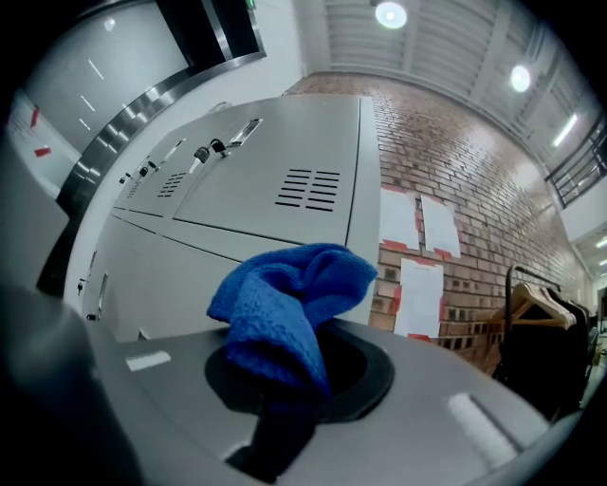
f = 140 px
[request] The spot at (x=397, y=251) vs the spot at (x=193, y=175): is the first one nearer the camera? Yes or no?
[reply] no
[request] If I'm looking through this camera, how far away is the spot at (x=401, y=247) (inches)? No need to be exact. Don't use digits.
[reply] twenty-one inches
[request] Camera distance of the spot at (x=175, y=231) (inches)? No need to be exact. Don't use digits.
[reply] seven inches
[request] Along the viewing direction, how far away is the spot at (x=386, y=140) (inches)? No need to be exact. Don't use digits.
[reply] thirty-two inches
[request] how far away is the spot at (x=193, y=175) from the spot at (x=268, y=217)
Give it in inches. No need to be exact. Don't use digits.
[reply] eight inches
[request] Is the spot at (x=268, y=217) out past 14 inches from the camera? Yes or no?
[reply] no
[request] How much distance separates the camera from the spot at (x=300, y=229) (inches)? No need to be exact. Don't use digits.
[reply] six inches
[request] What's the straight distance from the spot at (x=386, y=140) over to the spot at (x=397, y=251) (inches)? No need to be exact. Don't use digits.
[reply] thirty-three inches
